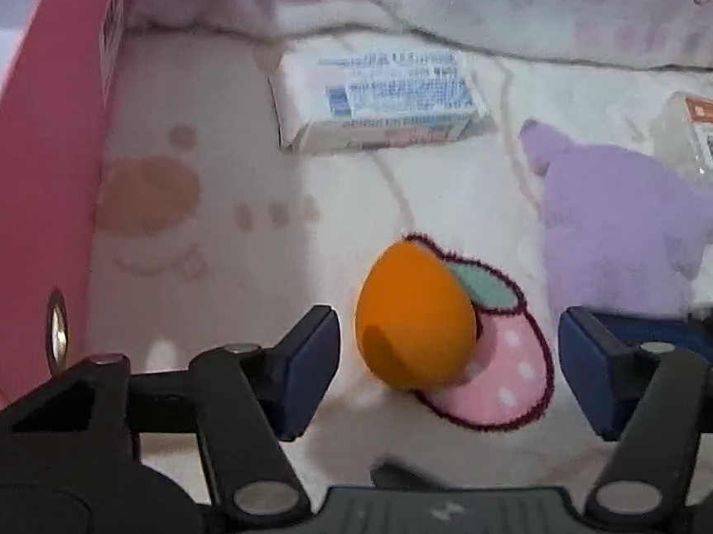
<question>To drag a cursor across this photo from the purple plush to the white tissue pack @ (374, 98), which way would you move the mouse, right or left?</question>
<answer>Left.</answer>
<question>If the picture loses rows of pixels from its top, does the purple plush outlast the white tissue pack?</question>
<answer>Yes.</answer>
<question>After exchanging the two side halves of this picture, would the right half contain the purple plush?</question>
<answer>No.</answer>
